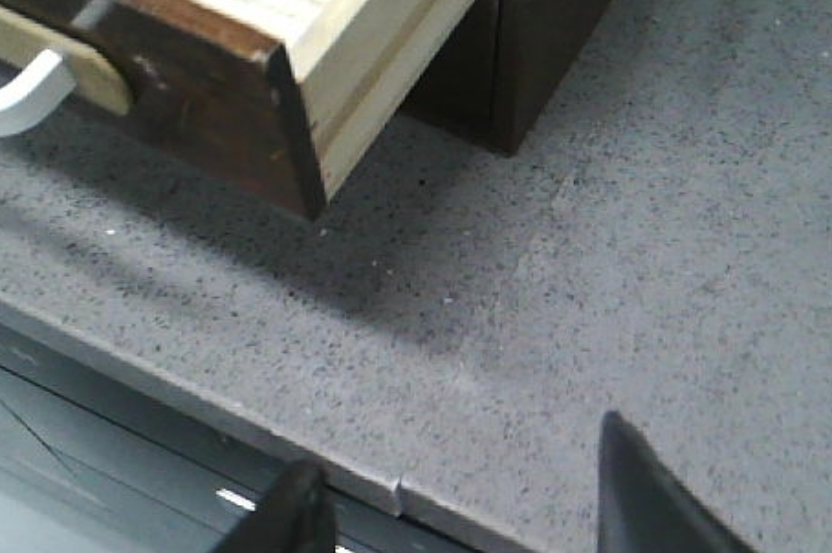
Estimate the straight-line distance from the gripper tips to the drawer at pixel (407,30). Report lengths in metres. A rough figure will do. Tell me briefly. The drawer at pixel (407,30) is located 0.21 metres from the end effector's fingertips.
